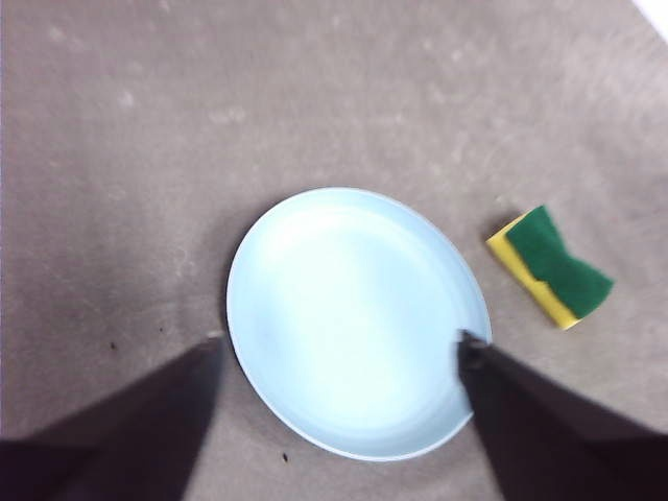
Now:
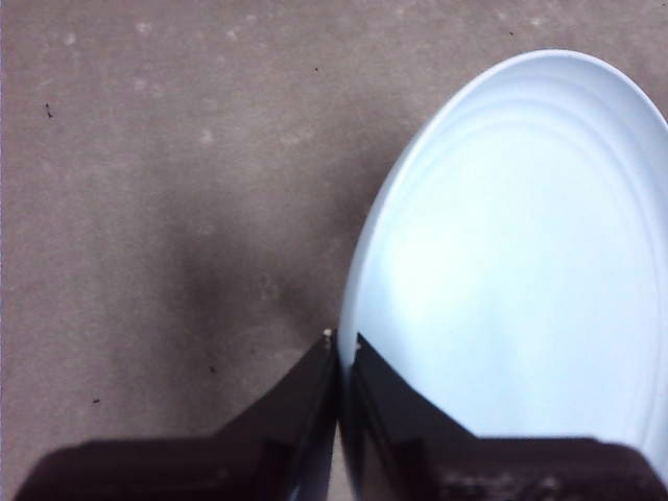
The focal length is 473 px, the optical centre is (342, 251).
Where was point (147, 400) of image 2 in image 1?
[28, 373]
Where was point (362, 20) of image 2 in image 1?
[301, 20]
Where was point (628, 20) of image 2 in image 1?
[533, 69]
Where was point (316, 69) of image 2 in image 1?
[252, 57]
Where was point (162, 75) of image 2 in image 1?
[82, 29]
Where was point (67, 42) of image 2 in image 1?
out of view
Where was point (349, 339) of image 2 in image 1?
moved
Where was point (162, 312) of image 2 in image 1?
[55, 277]
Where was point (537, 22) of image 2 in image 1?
[458, 56]
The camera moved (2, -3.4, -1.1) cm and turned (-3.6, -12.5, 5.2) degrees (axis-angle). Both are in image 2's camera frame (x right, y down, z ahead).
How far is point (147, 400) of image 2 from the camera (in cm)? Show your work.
Same point in image 1: (28, 373)
Lens distortion: small
Without the rotation = (28, 373) rotated by (3.6, 12.5, -5.2) degrees = (172, 351)
Disparity in y = 351 - 400 = -49 px
Pixels from centre = 351 - 251 = 100 px
Depth = (focal length · move down - pixels from centre · move ahead) / disparity = (473 · (-3.4) - 100 · (-1.1)) / (-49) = (-1608.2 - (-110)) / (-49) = -1498.2 / (-49) = 30.6 cm
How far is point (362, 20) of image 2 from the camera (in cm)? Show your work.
Same point in image 1: (301, 20)
Lens distortion: small
Without the rotation = (301, 20) rotated by (3.6, 12.5, -5.2) degrees = (382, -18)
Disparity in y = -18 - 20 = -38 px
Pixels from centre = -18 - 251 = -269 px
Depth = (focal length · move down - pixels from centre · move ahead) / disparity = (473 · (-3.4) - (-269) · (-1.1)) / (-38) = (-1608.2 - 295.9) / (-38) = -1904.1 / (-38) = 50.1 cm
